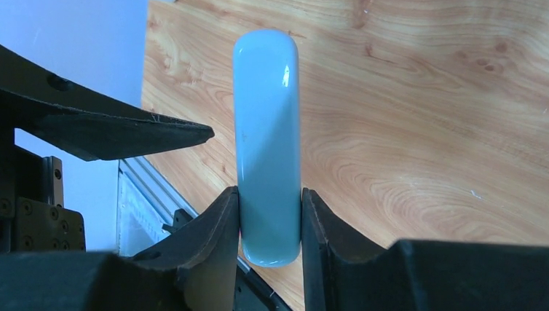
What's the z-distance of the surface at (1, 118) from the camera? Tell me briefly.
Roughly 0.121 metres.
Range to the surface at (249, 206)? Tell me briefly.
The camera is 0.135 metres from the surface at (249, 206).
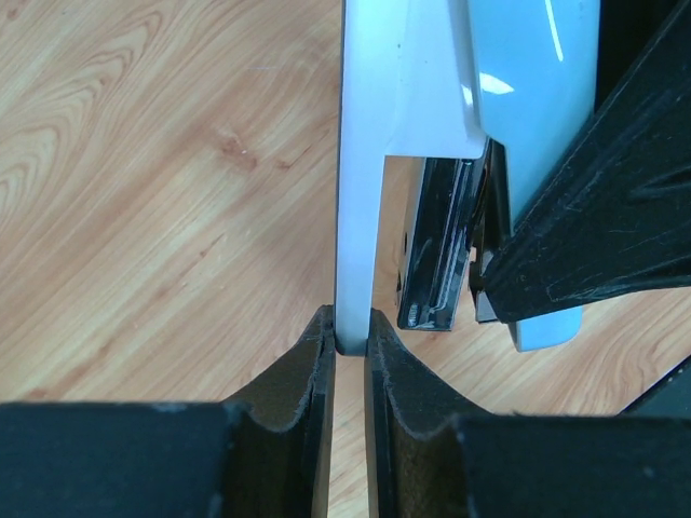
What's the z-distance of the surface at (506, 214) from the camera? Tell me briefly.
Roughly 0.098 metres.
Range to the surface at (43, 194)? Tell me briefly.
The camera is 0.309 metres from the surface at (43, 194).
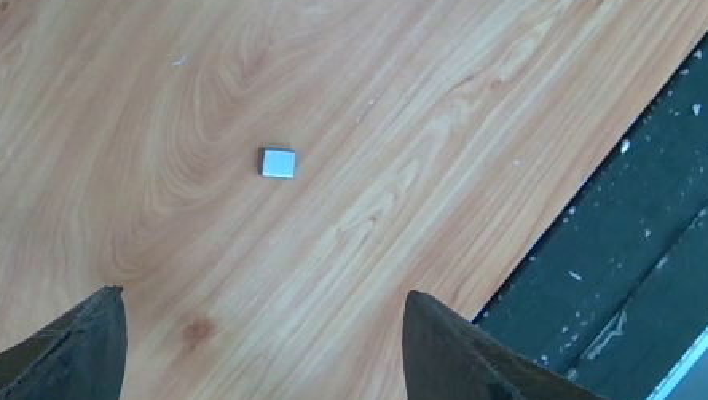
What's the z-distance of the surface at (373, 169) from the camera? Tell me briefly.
Roughly 0.334 metres.
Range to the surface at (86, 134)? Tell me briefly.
The camera is 0.288 metres from the surface at (86, 134).
